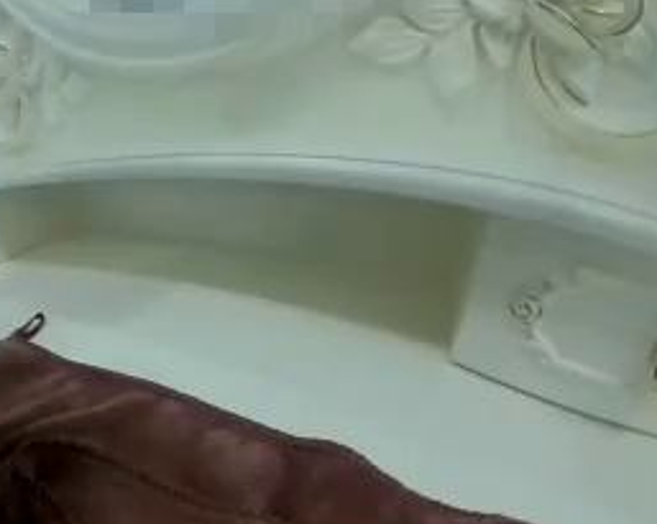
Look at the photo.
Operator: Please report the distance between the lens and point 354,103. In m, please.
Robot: 0.280 meters
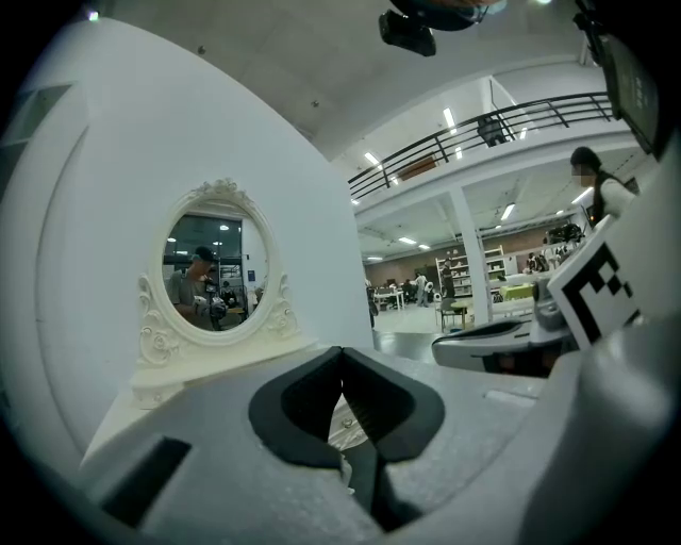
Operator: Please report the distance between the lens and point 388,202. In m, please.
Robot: 3.152 meters
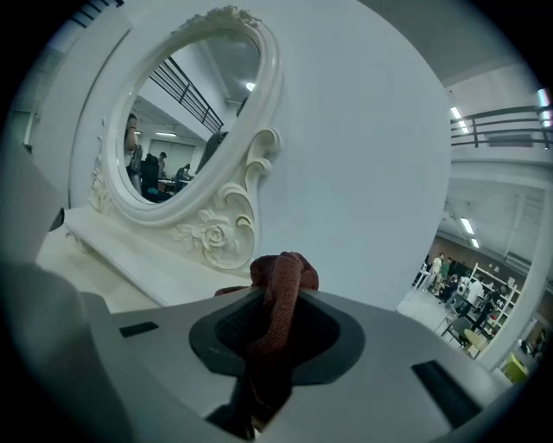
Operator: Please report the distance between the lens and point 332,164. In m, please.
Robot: 0.258 meters
